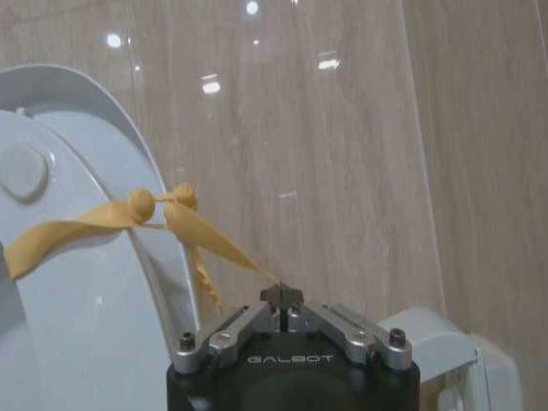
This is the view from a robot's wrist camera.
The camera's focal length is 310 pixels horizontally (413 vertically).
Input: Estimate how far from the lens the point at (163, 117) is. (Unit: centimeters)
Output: 57.5
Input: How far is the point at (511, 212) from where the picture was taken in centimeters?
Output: 35.5
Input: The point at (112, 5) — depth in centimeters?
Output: 58.5
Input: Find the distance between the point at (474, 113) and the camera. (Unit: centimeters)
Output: 40.7
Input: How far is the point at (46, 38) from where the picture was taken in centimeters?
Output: 58.8
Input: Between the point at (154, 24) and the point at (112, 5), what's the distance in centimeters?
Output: 8.8
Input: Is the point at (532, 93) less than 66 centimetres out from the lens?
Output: Yes
